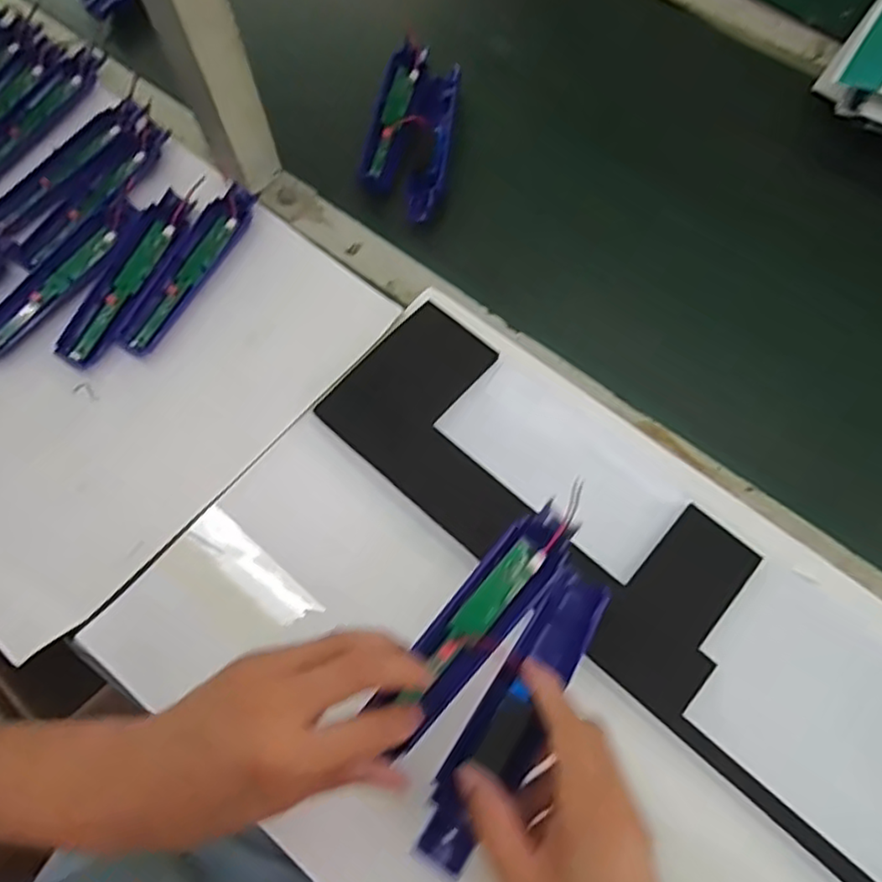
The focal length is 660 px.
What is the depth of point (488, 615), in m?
0.360
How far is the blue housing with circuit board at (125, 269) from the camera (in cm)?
53.1
